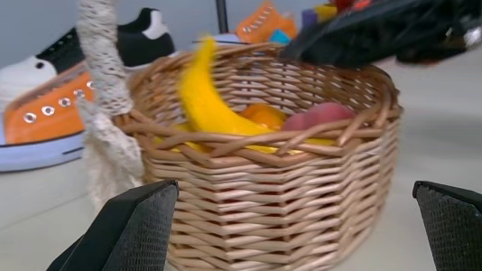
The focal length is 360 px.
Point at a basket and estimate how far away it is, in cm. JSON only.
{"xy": [263, 218], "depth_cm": 19.2}
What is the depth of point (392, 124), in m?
0.216
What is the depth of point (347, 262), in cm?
22.8
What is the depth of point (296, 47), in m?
0.183
